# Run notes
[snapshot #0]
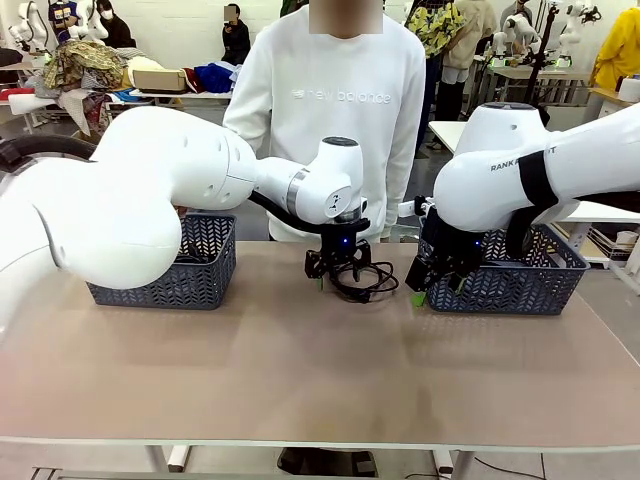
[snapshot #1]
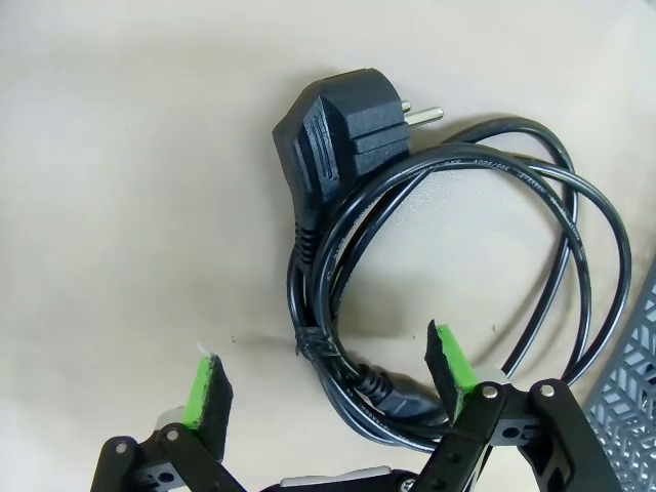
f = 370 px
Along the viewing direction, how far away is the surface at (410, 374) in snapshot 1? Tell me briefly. Somewhere near 17.8 centimeters.
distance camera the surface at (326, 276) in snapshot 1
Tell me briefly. The depth is 12.4 centimeters.
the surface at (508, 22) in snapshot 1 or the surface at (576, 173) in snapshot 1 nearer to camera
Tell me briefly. The surface at (508, 22) in snapshot 1, it seems.
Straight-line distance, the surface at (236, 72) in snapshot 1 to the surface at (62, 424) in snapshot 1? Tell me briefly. Around 22.3 centimeters.
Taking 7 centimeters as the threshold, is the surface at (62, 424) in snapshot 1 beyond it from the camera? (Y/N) Y
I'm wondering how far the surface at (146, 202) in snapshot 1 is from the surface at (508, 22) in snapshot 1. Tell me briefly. ~16.7 centimeters
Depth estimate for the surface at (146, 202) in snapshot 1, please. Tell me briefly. Roughly 13.3 centimeters from the viewpoint.
